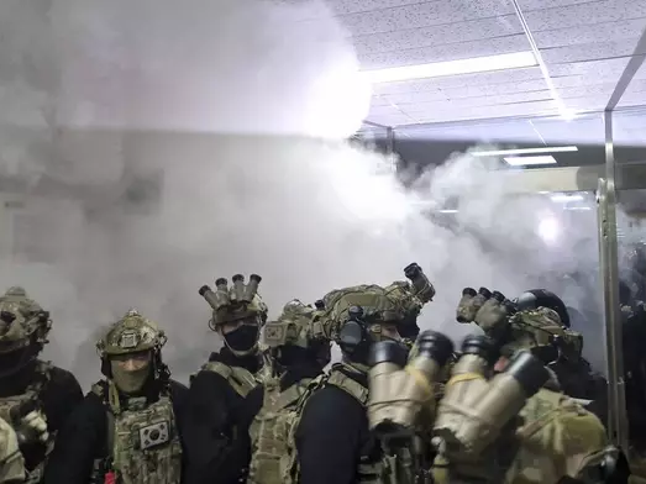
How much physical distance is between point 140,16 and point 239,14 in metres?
0.34

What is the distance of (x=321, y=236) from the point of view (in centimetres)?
209

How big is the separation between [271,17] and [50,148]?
868mm

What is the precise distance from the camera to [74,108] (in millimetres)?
2119

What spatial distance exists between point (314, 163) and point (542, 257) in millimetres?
845

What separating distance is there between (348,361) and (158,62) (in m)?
1.21

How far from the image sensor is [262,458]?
191 centimetres

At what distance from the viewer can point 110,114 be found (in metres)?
2.16

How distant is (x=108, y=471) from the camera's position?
1.86m

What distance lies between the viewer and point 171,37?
2090mm

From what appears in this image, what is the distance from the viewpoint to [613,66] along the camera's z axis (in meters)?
2.19

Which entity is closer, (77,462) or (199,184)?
(77,462)

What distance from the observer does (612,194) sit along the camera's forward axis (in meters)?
2.27

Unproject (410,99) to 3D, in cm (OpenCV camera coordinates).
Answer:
(31, -51, 221)

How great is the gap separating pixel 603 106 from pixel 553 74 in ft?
0.95

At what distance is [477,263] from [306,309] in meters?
0.59

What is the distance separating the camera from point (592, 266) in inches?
88.8

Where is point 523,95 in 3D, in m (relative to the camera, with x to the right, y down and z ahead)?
(0.74, -0.54, 2.28)

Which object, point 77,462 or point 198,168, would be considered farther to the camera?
point 198,168

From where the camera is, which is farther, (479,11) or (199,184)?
(199,184)

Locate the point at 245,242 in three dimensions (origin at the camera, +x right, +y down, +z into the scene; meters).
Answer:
(-0.28, 0.00, 2.18)
